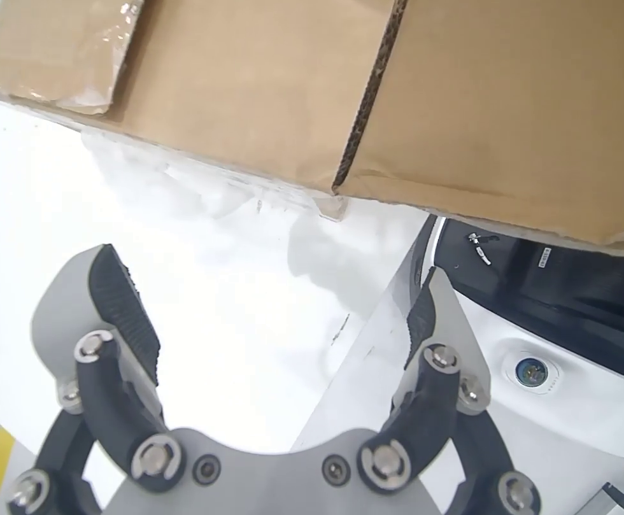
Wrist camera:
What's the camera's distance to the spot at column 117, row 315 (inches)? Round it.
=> 3 in
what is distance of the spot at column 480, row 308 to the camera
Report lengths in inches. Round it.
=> 22 in
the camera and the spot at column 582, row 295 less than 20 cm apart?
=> no
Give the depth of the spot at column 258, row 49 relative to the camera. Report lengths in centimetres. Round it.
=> 13 cm
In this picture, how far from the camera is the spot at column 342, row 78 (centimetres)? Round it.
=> 13 cm
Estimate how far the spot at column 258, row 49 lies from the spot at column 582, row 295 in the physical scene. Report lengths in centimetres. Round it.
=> 69 cm
